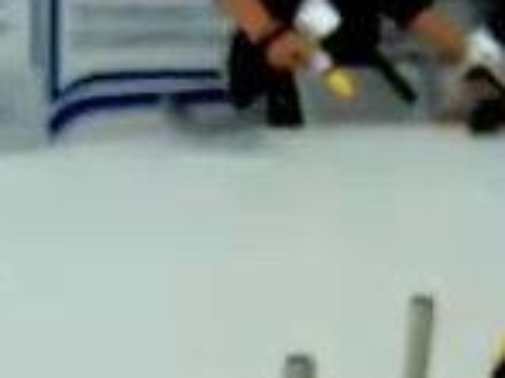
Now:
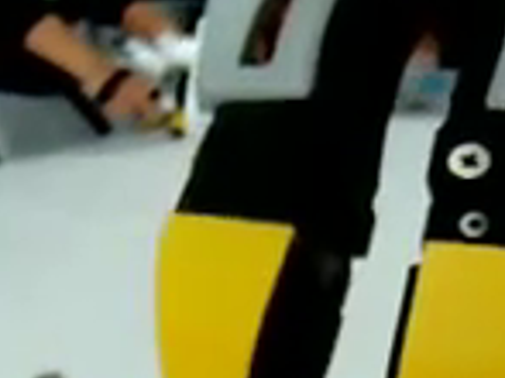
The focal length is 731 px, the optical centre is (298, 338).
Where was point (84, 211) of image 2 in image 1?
[395, 185]
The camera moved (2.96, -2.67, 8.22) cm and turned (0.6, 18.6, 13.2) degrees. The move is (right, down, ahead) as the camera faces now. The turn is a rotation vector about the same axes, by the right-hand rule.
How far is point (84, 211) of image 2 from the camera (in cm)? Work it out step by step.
In image 1: (395, 185)
Lens distortion: too large to triangulate
Depth by eye ≈ 78.6 cm
